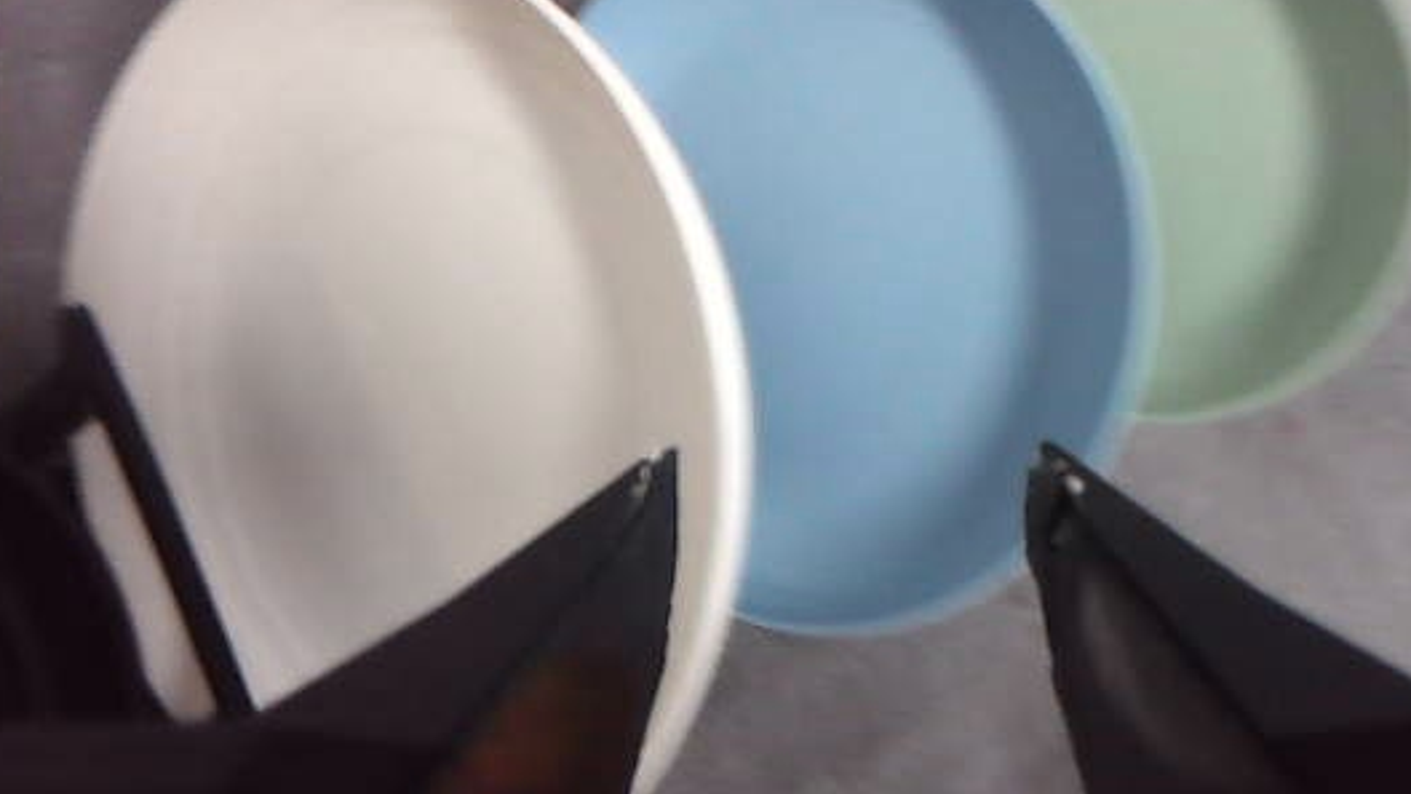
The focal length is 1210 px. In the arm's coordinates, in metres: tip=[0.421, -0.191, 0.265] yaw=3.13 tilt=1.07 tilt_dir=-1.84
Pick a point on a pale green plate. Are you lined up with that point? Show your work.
Pale green plate: pixel (1260, 60)
Going straight down, the gripper lands: below the image
Error right in the image ≈ 0.201 m
Error up in the image ≈ 0.249 m
Image right, in the arm's axes = (cos(yaw), sin(yaw)) = (cos(3.13), sin(3.13)) = (-1.000, 0.012)
Image up, in the arm's axes = (-sin(yaw), cos(yaw)) = (-0.012, -1.000)
Move = error right × image right + error up × image up = 0.201 × (-1.000, 0.012) + 0.249 × (-0.012, -1.000) = (-0.204, -0.247) m
Goal = tip + move = (0.421, -0.191) + (-0.204, -0.247) = (0.217, -0.438) m
Length of the move = √((-0.204)² + (-0.247)²) = 0.320 m
Lined up (within 0.02 m)? 0.320 ≥ 0.02, so no
